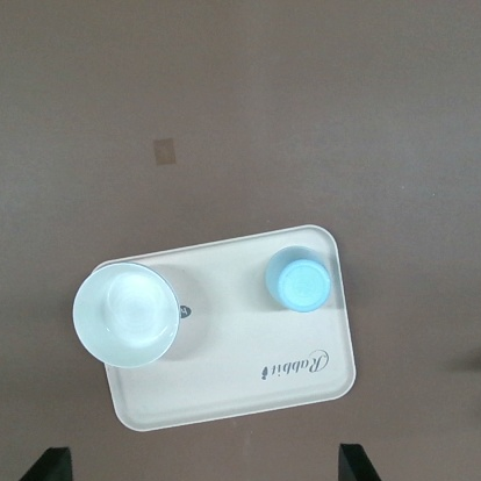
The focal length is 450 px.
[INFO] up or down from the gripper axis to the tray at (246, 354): down
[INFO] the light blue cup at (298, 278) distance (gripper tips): 29.9 cm
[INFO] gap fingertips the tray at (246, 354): 40.3 cm
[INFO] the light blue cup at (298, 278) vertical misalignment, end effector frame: 4.3 cm up
